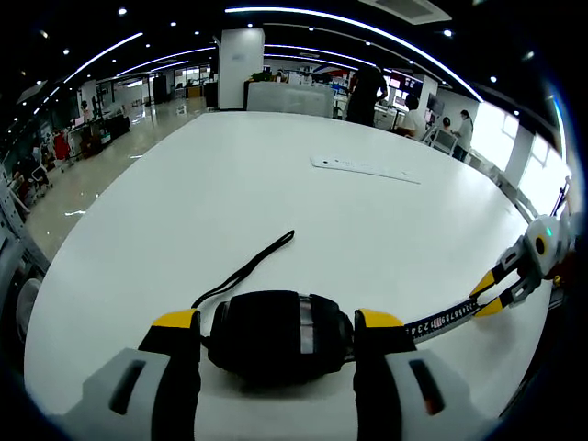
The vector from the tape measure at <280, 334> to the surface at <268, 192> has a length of 26.6cm.
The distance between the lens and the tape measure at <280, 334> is 7.9cm.
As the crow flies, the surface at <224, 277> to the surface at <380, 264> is 18.7cm.
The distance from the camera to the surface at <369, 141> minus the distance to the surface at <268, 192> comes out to 31.2cm.
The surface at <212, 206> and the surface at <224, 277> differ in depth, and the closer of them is the surface at <224, 277>.
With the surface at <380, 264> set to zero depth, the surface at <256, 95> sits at 69.9cm.
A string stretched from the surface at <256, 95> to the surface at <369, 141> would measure 70.6cm.
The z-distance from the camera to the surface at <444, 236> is 26.7cm.
